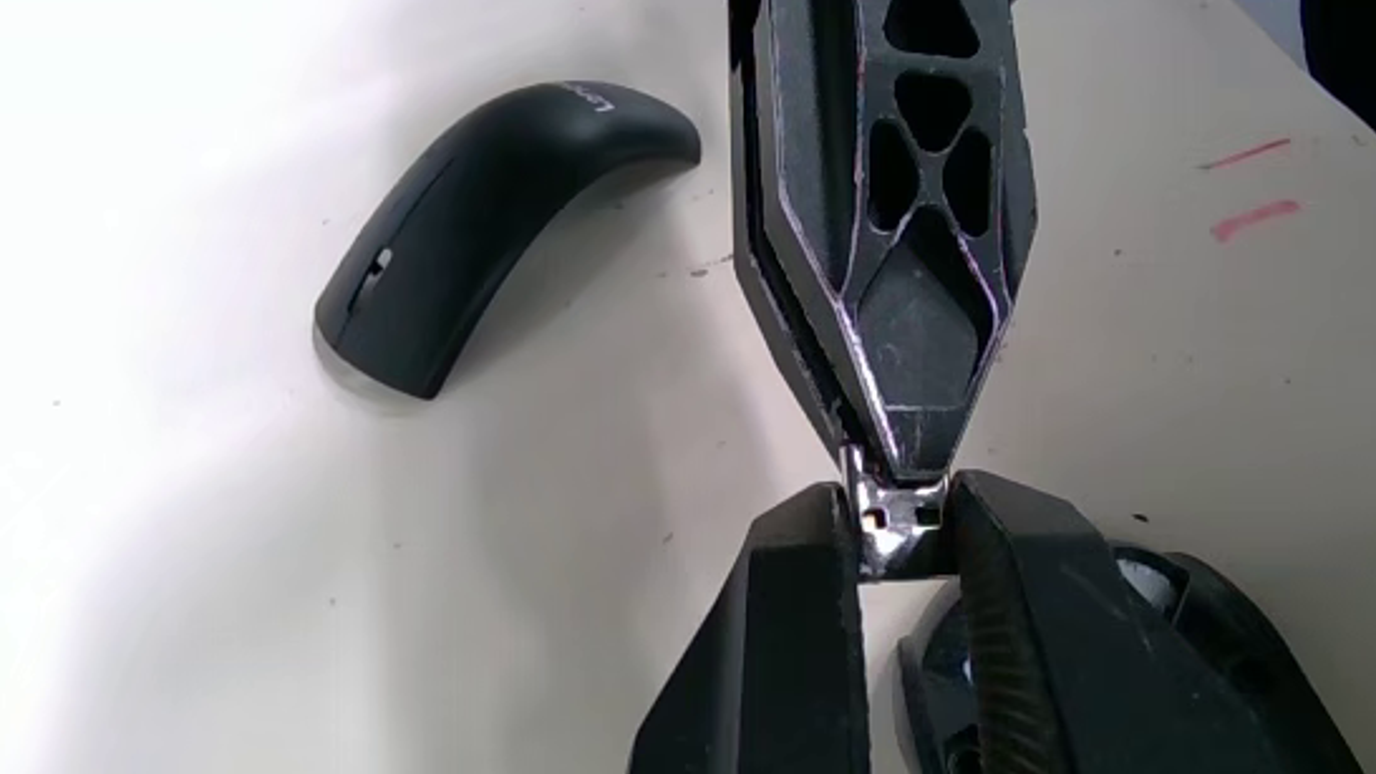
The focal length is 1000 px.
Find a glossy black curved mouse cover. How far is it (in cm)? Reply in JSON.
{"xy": [429, 260], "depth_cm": 24.2}
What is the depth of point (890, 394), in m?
0.09
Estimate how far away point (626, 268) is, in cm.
25.6
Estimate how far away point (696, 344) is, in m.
0.23
